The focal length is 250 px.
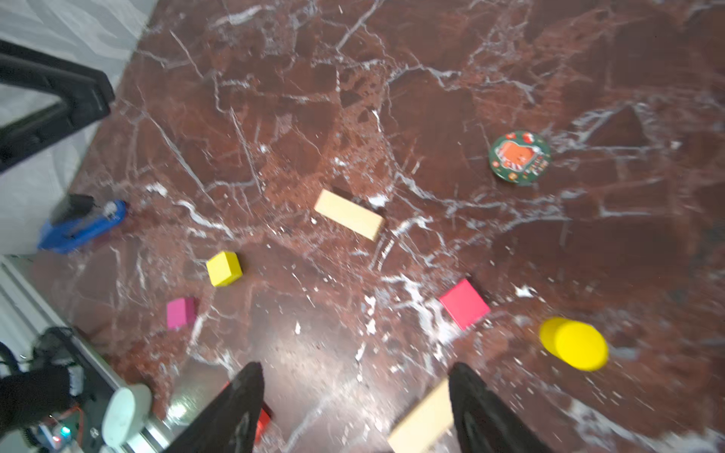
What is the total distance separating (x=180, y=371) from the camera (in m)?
0.321

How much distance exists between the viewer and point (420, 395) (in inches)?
9.31

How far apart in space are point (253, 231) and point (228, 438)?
275mm

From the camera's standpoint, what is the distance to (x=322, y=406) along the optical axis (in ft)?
0.857

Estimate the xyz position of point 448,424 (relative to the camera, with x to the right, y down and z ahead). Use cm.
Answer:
(8.1, 15.4, 21.4)

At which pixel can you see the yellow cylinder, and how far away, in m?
(573, 344), 0.185 m

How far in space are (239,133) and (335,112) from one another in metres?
0.143

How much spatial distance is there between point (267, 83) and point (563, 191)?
1.222ft

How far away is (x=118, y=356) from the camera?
1.171ft

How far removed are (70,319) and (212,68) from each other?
432 millimetres

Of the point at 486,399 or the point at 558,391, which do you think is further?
the point at 558,391

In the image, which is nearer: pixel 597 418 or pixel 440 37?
pixel 597 418

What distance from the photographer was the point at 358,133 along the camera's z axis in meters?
0.303

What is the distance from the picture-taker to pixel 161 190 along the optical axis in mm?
388

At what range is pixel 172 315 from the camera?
32.1 centimetres

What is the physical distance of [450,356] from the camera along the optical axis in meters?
0.235

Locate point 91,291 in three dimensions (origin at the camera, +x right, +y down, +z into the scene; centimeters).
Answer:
(-40.7, 9.1, 39.7)

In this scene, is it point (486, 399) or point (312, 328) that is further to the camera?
point (312, 328)
